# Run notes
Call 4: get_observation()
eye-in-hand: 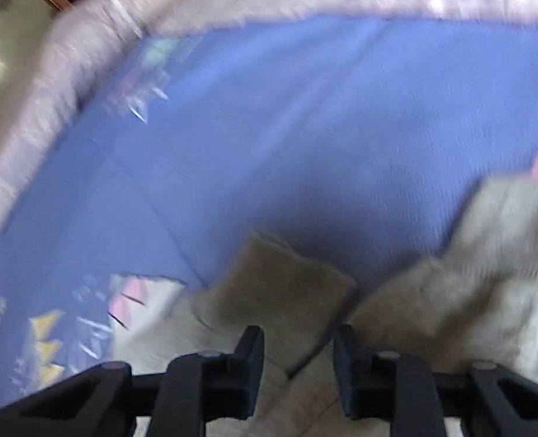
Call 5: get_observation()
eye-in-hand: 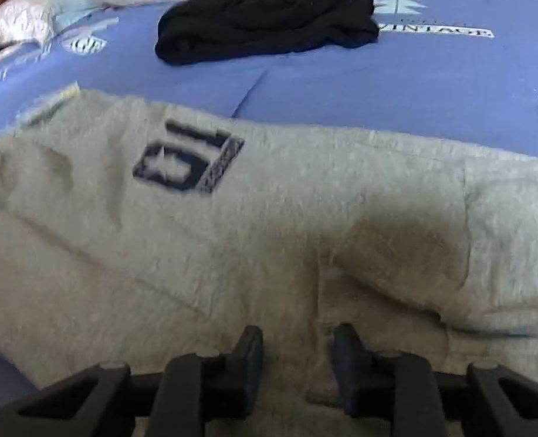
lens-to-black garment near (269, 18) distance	44.5cm
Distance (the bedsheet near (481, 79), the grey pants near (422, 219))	23.9cm
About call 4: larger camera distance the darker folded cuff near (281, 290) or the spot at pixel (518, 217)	The darker folded cuff near (281, 290)
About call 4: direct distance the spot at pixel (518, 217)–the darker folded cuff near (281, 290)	10.2cm
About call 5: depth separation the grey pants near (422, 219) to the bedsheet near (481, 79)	16.0cm
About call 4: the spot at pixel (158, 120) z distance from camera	46.8cm
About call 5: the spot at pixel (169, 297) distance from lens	17.3cm
